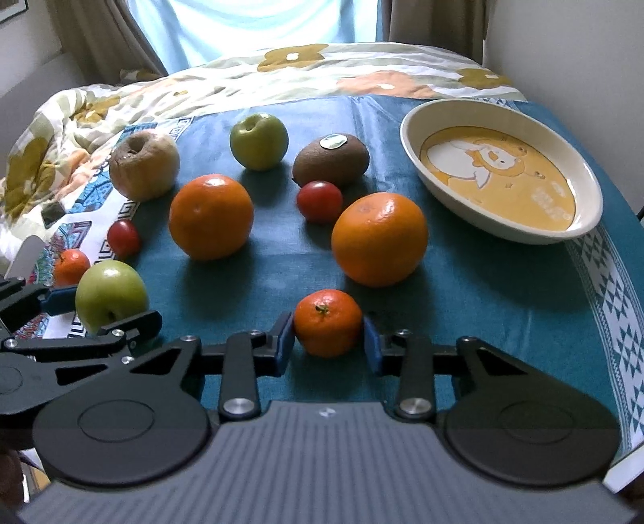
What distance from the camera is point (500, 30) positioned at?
89.5cm

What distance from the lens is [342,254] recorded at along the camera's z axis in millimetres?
174

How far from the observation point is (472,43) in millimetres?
1088

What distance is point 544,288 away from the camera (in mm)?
173

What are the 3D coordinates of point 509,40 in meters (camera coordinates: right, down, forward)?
(0.786, -0.895, 0.862)

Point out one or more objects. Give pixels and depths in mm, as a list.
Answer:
- oval cream bowl (411,137): 247 mm
- floral quilt (242,81): 933 mm
- small mandarin (328,323): 127 mm
- wrinkled brown apple (144,166): 224 mm
- small green apple (259,141): 243 mm
- teal cloth (463,306): 172 mm

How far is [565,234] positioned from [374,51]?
1.11 metres

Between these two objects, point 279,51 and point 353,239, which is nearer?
point 353,239

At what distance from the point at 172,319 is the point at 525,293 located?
24.4cm

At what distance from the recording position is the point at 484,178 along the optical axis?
23.8 centimetres

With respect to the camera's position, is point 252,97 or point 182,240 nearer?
point 182,240

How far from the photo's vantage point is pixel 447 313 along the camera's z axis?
0.17 metres

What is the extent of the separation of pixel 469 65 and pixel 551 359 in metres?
1.21

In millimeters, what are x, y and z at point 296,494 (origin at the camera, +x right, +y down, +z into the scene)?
(-5, 38, 35)

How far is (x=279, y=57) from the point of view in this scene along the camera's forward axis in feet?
3.33

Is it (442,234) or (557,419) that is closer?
(557,419)

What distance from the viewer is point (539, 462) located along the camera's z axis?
0.03 meters

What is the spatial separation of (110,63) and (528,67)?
6.869ft
